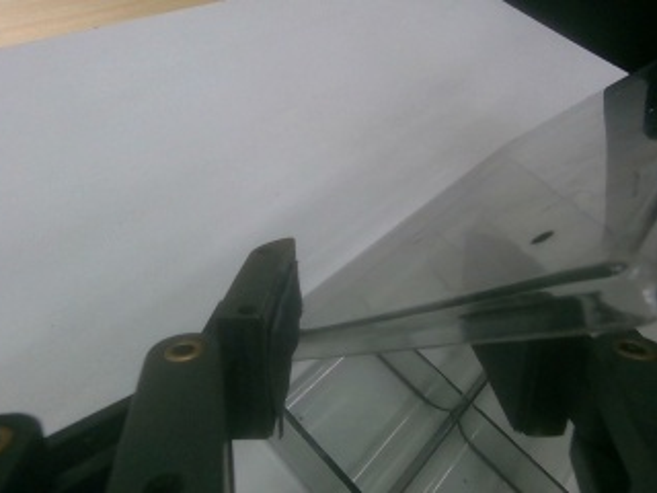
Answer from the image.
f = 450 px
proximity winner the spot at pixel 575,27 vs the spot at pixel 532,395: the spot at pixel 532,395
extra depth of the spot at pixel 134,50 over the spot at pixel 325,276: 3.0 in
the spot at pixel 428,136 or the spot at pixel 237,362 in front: the spot at pixel 237,362
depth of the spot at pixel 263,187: 10.0 in
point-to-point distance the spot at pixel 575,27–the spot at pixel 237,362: 22.8 in
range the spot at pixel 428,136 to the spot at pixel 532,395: 10.2 in
